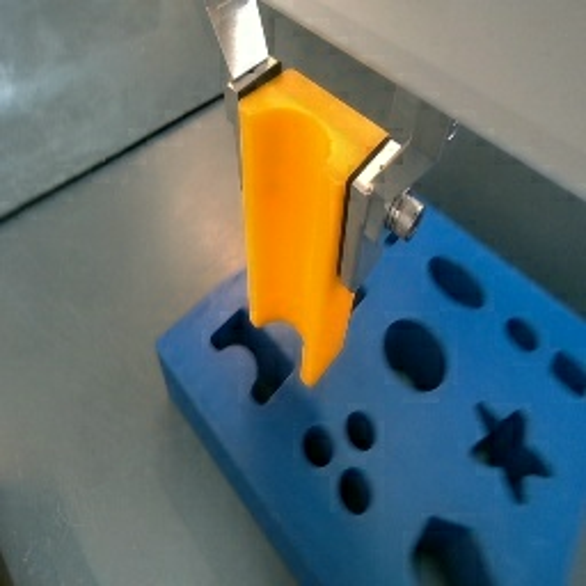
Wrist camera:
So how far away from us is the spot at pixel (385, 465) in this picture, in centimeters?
about 19.5 cm
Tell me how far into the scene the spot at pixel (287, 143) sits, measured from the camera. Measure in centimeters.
about 12.7 cm
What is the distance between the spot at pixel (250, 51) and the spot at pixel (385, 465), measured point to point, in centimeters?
about 16.6 cm
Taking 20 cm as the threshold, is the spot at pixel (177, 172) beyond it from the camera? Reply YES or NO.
YES
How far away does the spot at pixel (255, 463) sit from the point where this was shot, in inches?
about 7.5 in
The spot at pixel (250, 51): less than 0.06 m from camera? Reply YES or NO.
NO
